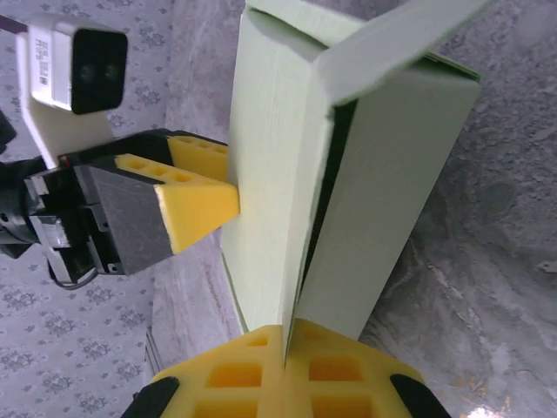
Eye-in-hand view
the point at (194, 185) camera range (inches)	6.2
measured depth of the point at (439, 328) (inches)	5.0
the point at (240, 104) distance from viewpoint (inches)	6.1
